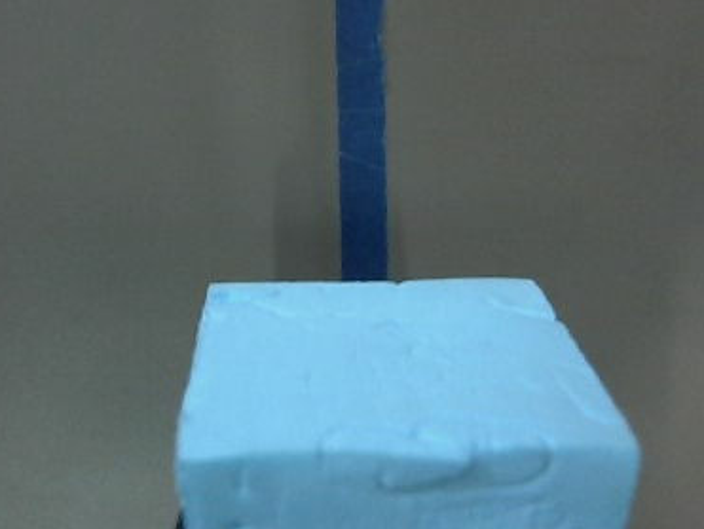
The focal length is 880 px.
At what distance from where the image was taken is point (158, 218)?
189 millimetres

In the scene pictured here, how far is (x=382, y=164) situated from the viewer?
185 millimetres

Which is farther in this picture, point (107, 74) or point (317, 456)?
point (107, 74)

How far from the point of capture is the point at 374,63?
18.0 centimetres

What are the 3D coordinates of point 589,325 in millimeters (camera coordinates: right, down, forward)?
(51, 13, 194)

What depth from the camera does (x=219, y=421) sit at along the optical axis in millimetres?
118

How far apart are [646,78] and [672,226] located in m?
0.032

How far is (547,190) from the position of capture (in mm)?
186

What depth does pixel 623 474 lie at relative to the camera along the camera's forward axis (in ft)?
0.386

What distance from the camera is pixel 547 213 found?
0.614 ft

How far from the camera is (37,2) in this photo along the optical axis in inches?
7.00

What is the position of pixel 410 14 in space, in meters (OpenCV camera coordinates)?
(0.012, -0.051, 0.177)

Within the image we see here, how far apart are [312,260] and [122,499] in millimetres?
73

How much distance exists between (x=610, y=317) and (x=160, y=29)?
0.371 feet

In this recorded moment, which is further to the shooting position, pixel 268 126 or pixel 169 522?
pixel 169 522

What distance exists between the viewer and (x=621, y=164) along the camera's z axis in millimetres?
184

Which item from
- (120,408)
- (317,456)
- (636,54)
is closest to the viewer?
(317,456)

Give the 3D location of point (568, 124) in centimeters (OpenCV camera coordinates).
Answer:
(4.4, -2.9, 18.2)

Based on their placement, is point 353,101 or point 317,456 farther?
point 353,101

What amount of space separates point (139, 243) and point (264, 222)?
28 mm

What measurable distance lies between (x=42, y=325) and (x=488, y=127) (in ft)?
0.352

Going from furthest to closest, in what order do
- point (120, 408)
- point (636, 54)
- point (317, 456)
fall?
point (120, 408) → point (636, 54) → point (317, 456)
